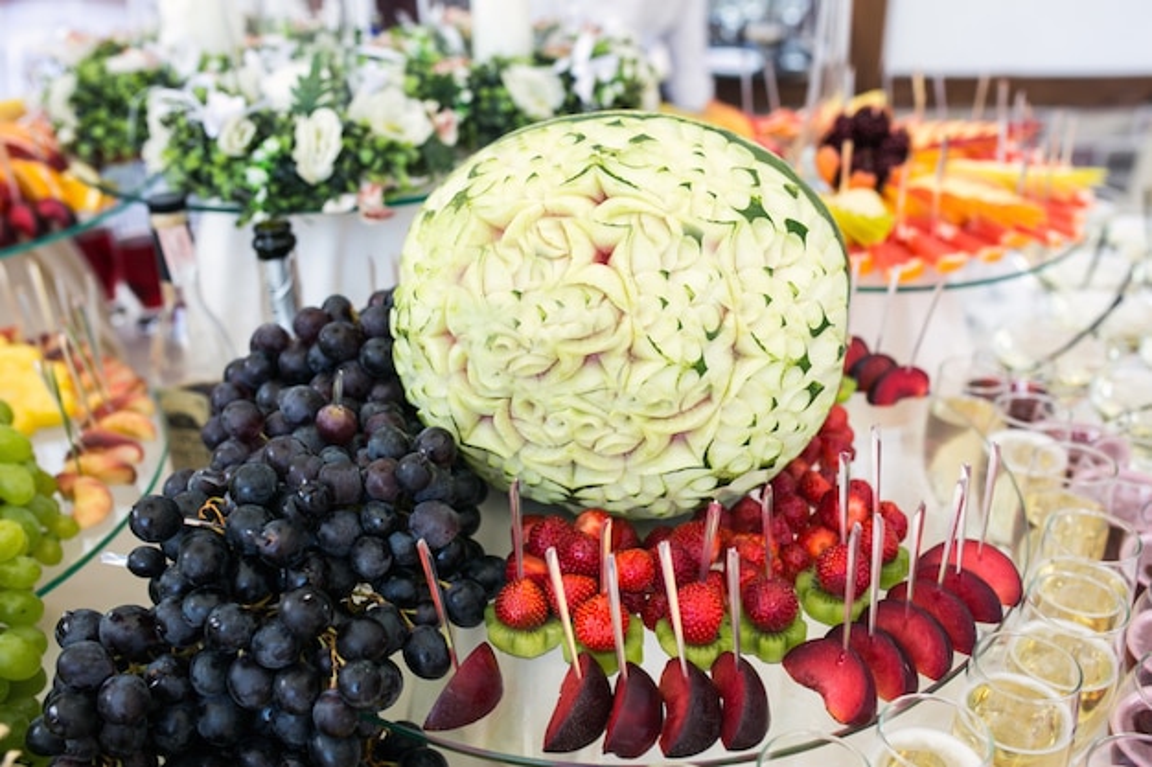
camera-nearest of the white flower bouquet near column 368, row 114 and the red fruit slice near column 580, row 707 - The red fruit slice.
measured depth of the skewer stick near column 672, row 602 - 80 cm.
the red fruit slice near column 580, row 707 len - 5 cm.
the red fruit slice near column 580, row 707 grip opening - 3 cm.
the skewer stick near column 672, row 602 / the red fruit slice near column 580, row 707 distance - 7 cm.
